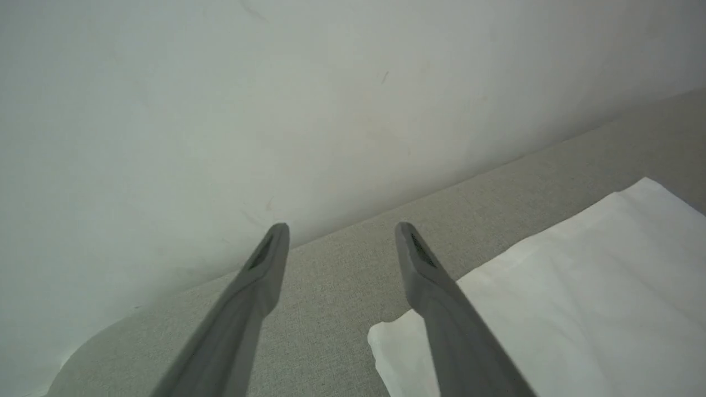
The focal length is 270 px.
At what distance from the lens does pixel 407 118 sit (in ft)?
1.21

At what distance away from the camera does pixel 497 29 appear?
31.3 cm

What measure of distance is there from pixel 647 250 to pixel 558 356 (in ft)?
0.50

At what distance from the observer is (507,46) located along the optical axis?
0.33 metres

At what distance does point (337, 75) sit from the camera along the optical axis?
0.30m

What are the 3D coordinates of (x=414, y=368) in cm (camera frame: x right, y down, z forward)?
(5.1, 14.1, 22.8)

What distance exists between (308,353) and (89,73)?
329mm

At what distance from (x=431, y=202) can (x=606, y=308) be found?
0.685ft

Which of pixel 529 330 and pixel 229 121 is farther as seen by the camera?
pixel 229 121

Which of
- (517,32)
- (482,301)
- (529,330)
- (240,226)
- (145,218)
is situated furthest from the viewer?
(240,226)

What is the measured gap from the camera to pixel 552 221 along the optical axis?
0.31 meters

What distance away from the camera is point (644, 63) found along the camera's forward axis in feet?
1.37

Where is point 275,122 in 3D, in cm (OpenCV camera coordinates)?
(-9.2, -9.1, 32.2)

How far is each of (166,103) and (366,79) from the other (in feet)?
0.71

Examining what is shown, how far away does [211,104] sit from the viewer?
0.29 metres

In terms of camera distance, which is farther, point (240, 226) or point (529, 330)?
point (240, 226)

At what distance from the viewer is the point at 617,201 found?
30.7 centimetres

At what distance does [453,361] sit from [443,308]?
1.1 centimetres

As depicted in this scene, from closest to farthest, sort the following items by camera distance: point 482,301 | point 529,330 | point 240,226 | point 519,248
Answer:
point 529,330, point 482,301, point 519,248, point 240,226

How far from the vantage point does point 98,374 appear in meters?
0.29

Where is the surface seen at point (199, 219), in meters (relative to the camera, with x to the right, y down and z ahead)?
(-0.223, 0.031, 0.397)

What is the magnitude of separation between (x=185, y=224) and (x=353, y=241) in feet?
0.81

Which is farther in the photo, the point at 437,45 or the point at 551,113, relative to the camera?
the point at 551,113
